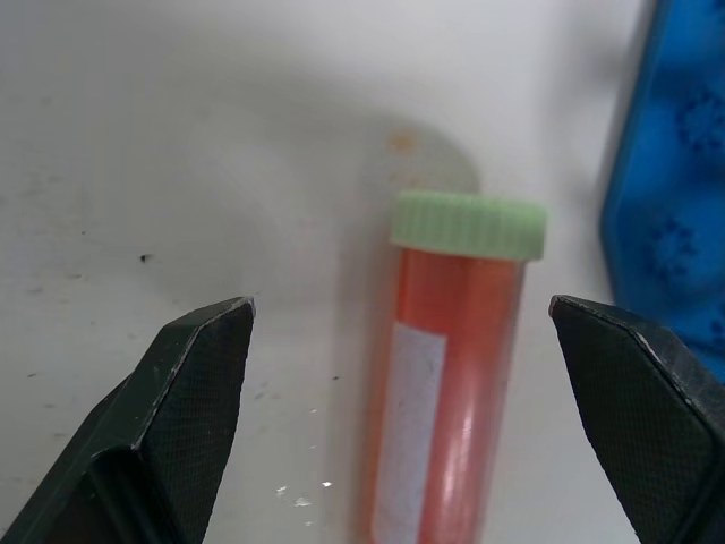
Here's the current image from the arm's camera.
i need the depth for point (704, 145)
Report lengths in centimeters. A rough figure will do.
13
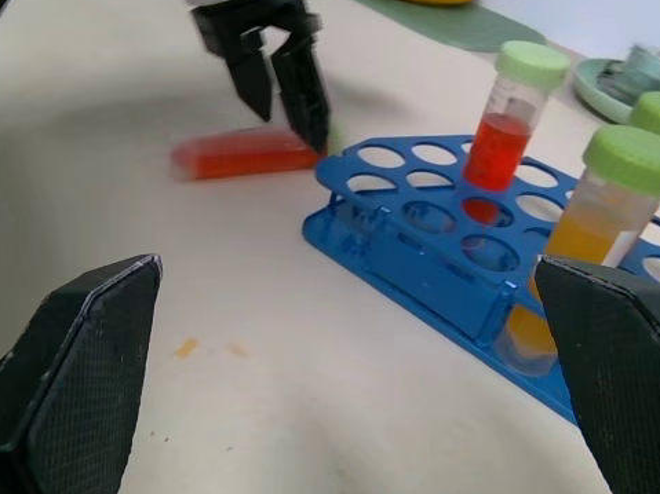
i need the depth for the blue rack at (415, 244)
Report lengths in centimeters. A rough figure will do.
26
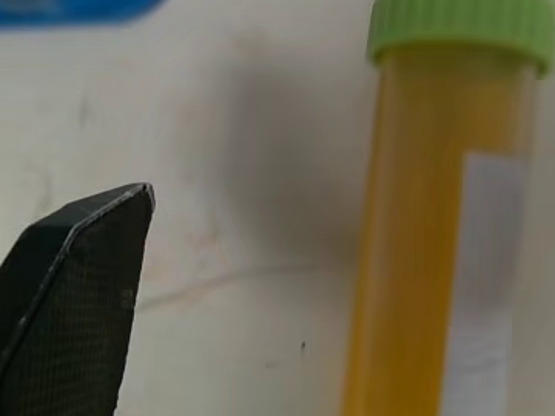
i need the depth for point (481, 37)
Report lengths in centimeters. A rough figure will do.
10
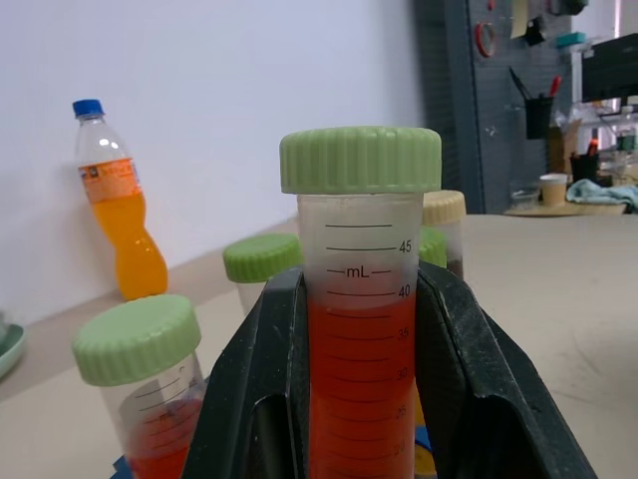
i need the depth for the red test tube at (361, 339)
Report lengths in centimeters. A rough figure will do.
8
